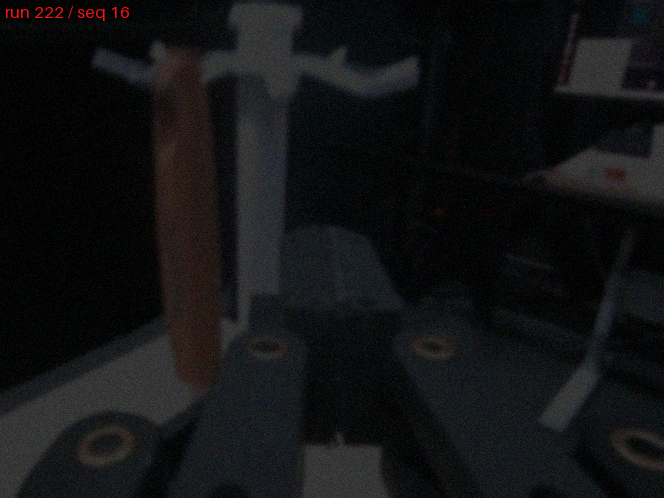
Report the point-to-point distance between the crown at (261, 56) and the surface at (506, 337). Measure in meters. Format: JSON {"answer_m": 1.9}
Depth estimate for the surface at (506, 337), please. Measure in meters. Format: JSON {"answer_m": 1.9}
